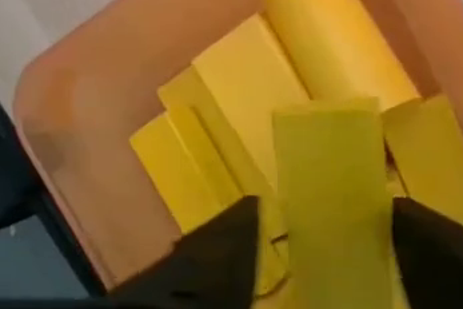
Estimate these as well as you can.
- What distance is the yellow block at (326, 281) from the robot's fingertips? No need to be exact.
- 2 cm.
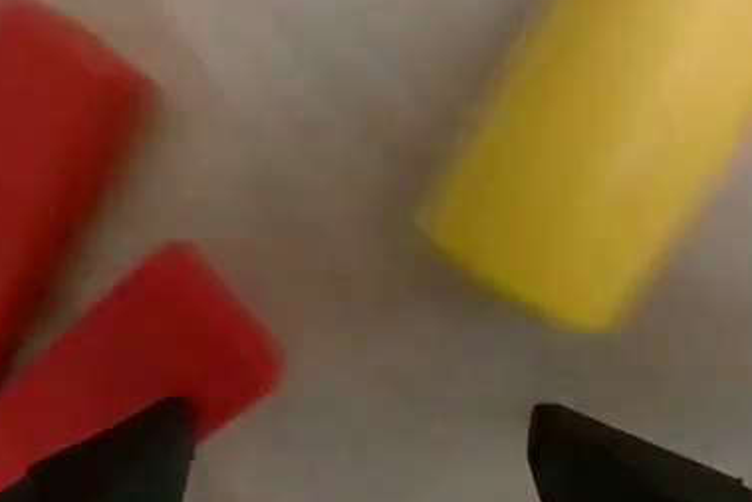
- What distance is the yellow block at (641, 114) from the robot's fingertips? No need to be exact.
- 6 cm.
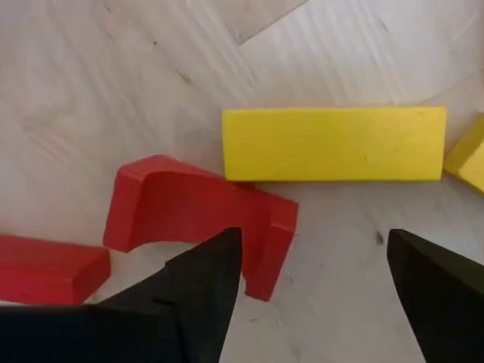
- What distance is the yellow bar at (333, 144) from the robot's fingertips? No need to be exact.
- 3 cm.
